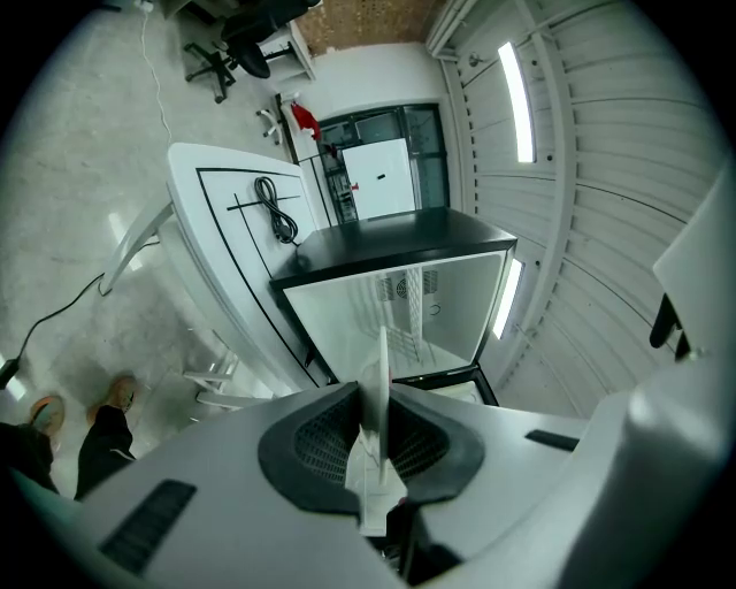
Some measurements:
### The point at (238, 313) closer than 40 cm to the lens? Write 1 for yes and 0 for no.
1

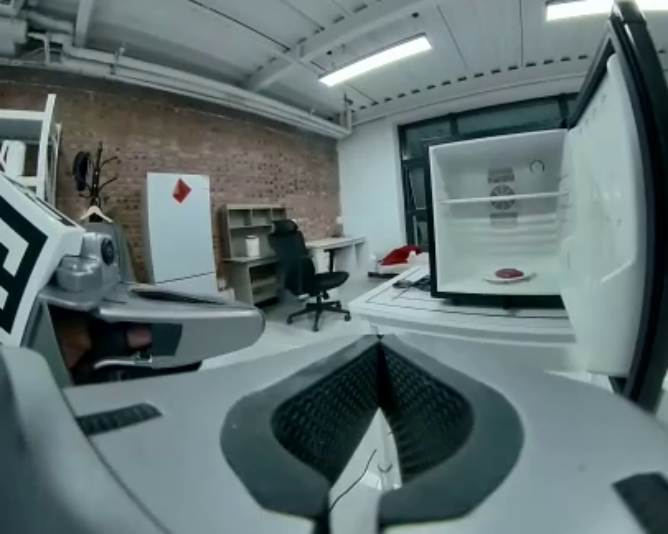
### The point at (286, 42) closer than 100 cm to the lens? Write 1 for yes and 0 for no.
0

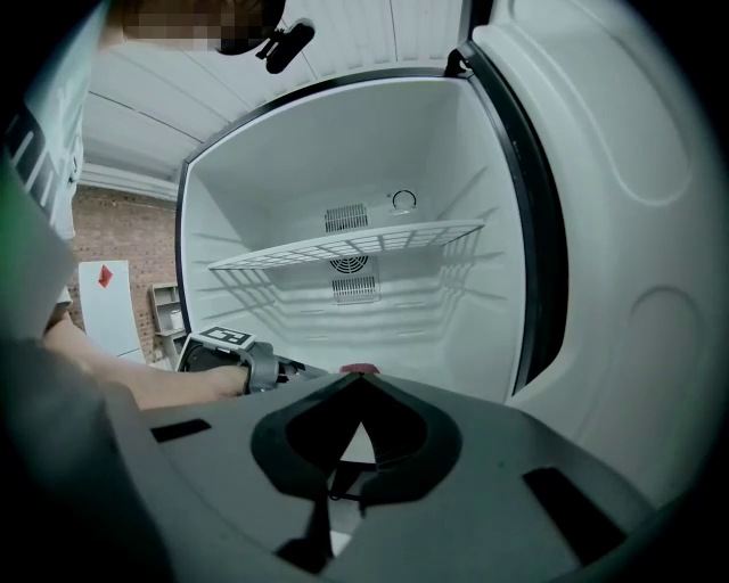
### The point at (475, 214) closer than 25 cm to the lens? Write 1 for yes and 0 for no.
1

